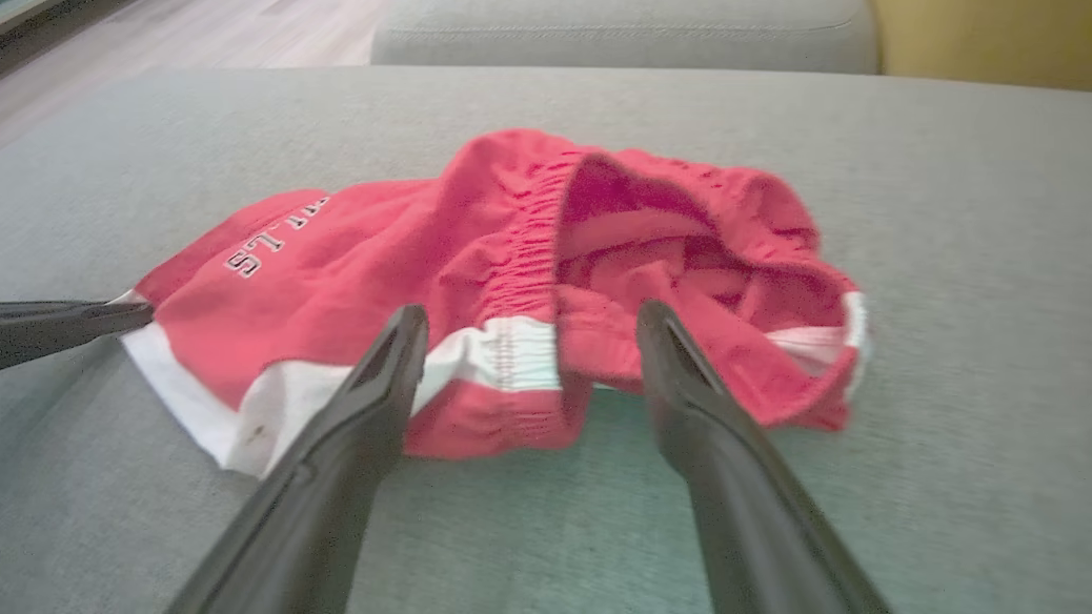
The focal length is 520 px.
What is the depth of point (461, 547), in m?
0.17
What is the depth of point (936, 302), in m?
0.20
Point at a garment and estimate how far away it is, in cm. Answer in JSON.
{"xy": [558, 231], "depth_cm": 16.7}
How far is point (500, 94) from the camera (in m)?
0.36
